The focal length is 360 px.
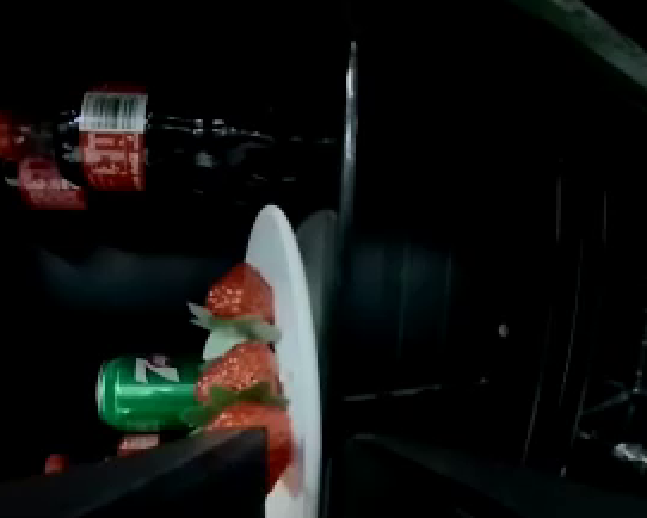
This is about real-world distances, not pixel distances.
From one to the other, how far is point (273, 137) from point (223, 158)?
0.095 feet

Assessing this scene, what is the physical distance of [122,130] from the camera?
152mm

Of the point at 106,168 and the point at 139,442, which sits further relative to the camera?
the point at 139,442

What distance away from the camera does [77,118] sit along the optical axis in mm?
148

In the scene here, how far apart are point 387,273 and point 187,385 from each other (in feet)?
0.95

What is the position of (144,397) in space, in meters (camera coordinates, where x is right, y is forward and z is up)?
(-0.132, 0.240, -0.103)

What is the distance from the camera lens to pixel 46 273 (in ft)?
1.01

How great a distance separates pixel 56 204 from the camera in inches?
8.10

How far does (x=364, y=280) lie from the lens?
45.2 cm

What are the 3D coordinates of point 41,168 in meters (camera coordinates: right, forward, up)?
(-0.177, 0.187, 0.058)

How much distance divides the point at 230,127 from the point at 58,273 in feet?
0.90

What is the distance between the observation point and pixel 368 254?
1.473 ft

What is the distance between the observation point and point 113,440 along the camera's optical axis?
0.817 ft

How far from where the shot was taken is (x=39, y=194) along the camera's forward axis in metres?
0.20

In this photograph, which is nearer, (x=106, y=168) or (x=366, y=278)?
(x=106, y=168)

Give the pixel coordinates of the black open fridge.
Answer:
(540,280)

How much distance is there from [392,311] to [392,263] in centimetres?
6.4
